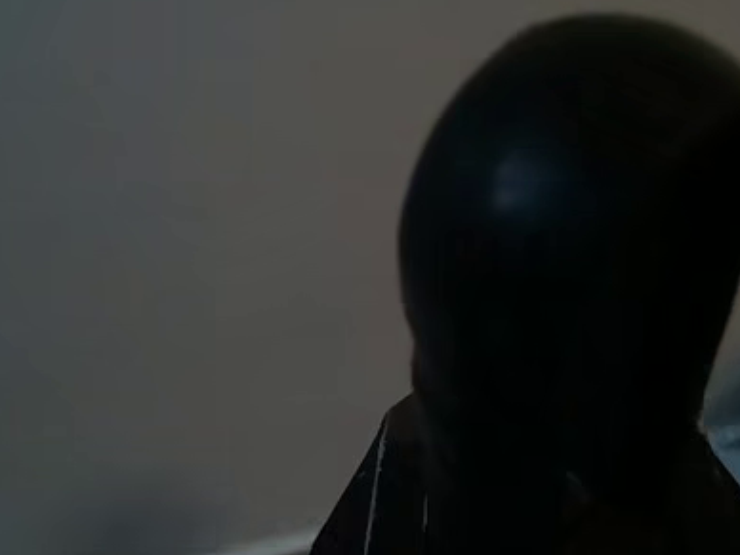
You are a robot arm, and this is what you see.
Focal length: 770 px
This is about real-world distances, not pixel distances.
**Question:** What distance separates point [224, 138] from point [708, 523]?
**Answer:** Approx. 357 millimetres.

**Question:** Determine the distance from point [325, 138] to point [266, 554].
**Answer:** Approx. 388 millimetres.

**Question:** What depth does the camera see point [224, 138] at?
**Answer:** Approx. 397 millimetres.

**Question:** point [205, 351] or point [691, 142] nearer to camera
**Answer:** Point [691, 142].

**Question:** What's the depth of point [708, 523] in this frame?
**Answer:** Approx. 69 millimetres.

**Question:** Hey, which is nearer the camera, point [266, 554] or point [325, 138]?
**Answer:** Point [325, 138].

